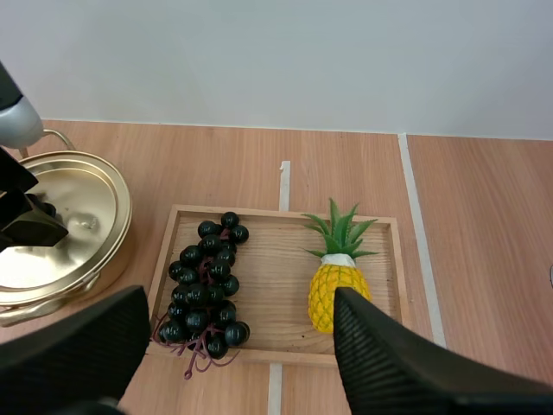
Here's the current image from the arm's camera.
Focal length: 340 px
the spot at pixel column 303, row 49 distance from viewpoint (inches) = 14.5
the spot at pixel column 63, row 231 distance to camera (inches) = 11.9
nearest to cam (the spot at pixel column 455, row 239|the spot at pixel column 382, row 146) = spot at pixel column 455, row 239
closer: the spot at pixel column 47, row 16 or the spot at pixel column 184, row 337 = spot at pixel column 184, row 337
distance from the spot at pixel column 184, row 337 to the spot at pixel column 47, row 16 (inches) = 14.0
distance camera to the spot at pixel column 379, row 286 (inches) = 14.0
